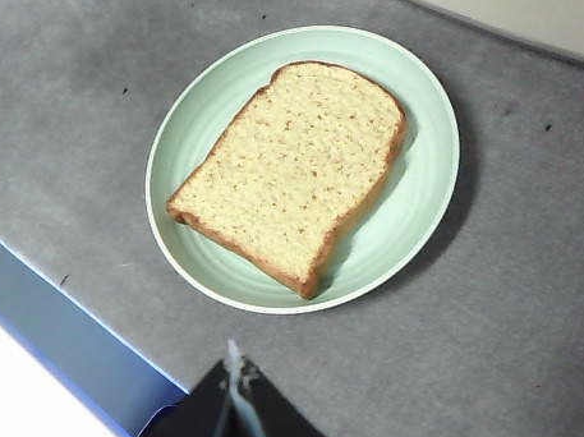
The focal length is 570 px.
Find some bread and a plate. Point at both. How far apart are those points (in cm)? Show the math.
Bread: at (297, 168), depth ≈ 35.7 cm
Plate: at (399, 225), depth ≈ 34.6 cm
Offset in the image plane ≈ 7.0 cm
Depth offset = 35.7 − 34.6 = 1.1 cm
Straight-line distance = √(offset in the image plane² + depth offset²) = √(7.0² + 1.1²) = 7.1 cm
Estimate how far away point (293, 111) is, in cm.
37.3
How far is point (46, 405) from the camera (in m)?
0.38
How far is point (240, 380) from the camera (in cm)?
11.6
